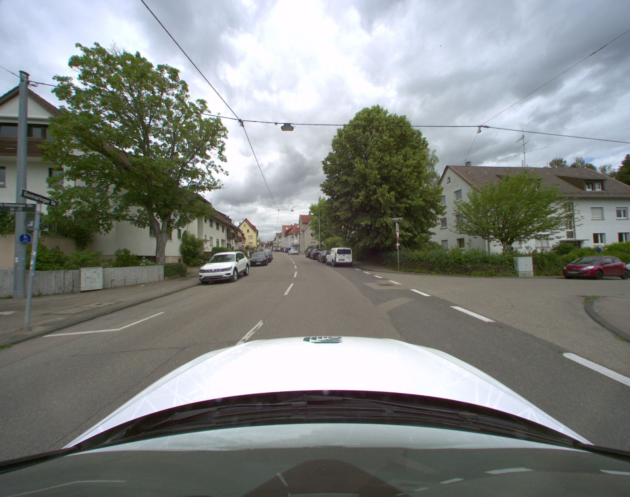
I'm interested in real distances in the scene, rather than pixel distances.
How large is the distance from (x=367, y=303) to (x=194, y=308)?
196 inches

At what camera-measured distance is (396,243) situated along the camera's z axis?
18527 millimetres

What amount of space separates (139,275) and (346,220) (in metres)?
15.9

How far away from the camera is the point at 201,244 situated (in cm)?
2715

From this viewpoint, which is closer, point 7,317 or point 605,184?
point 7,317

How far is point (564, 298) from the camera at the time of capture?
25.4ft

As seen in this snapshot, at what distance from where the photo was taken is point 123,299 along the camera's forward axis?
886 centimetres

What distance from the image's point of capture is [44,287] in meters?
10.3

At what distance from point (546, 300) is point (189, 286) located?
14403 mm

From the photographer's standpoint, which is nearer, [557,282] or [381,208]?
[557,282]

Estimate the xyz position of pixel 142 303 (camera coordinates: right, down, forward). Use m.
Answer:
(-6.18, 1.96, 8.22)

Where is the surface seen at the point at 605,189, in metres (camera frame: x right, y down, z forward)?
(31.62, -6.29, 26.02)

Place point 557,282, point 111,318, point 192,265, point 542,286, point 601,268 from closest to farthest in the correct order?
1. point 111,318
2. point 542,286
3. point 557,282
4. point 601,268
5. point 192,265

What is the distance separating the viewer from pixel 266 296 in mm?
8013

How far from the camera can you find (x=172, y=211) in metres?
13.7

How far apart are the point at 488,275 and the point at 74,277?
23.6m

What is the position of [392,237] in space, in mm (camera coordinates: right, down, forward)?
(6072, -807, 19594)

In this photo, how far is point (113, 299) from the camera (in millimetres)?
8950

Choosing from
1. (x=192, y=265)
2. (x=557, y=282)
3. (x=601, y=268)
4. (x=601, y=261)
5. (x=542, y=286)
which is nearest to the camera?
(x=542, y=286)

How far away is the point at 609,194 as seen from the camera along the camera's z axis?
2521cm

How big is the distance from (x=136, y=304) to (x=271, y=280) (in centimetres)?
588

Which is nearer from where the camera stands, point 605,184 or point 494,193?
point 494,193

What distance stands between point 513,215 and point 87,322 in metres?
23.1
